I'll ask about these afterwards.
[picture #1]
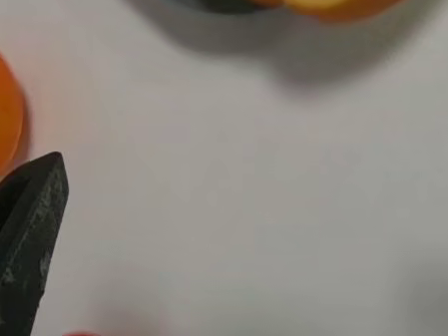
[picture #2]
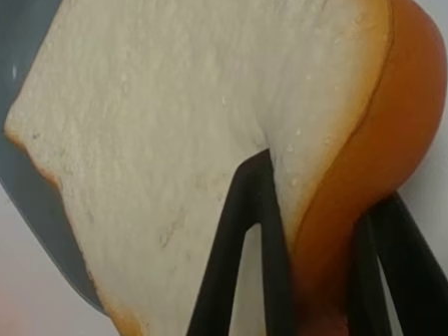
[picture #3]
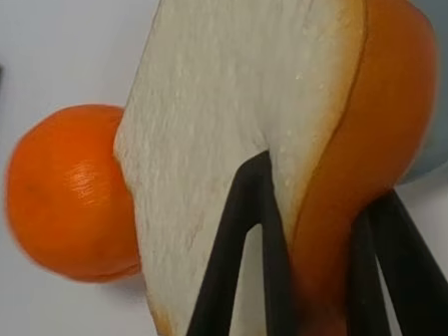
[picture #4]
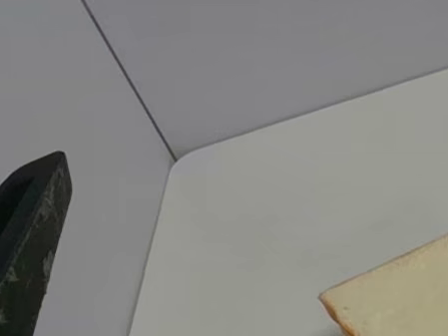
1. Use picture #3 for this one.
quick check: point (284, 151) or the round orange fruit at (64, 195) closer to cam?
point (284, 151)
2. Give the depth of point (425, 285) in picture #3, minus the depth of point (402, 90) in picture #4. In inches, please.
-21.2
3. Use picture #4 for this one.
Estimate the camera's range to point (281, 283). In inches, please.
19.6
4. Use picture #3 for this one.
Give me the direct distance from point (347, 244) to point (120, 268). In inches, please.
6.9
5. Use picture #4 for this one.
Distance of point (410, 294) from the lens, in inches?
13.3
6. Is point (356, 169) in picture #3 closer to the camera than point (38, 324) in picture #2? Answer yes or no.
yes
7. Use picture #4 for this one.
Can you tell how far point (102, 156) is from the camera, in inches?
22.4
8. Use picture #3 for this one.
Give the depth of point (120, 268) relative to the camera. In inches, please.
10.3
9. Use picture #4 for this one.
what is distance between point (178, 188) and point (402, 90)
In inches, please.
9.6
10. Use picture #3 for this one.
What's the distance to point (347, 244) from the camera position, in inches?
4.0
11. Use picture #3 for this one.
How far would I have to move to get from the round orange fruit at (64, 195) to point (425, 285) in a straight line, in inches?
7.0
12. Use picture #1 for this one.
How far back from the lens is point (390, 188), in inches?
8.6
